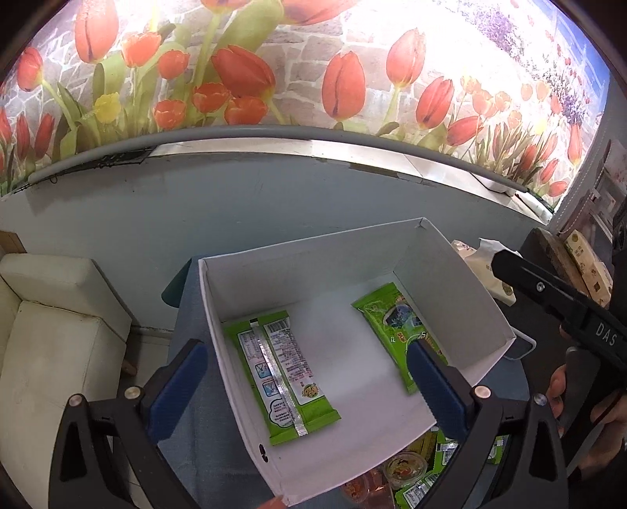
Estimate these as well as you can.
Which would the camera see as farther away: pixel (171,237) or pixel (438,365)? Pixel (171,237).
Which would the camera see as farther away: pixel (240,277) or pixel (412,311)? Pixel (412,311).
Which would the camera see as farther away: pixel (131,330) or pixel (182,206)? Pixel (131,330).
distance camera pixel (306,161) 35.2 cm.
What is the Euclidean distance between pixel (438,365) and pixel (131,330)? 103.6 cm.
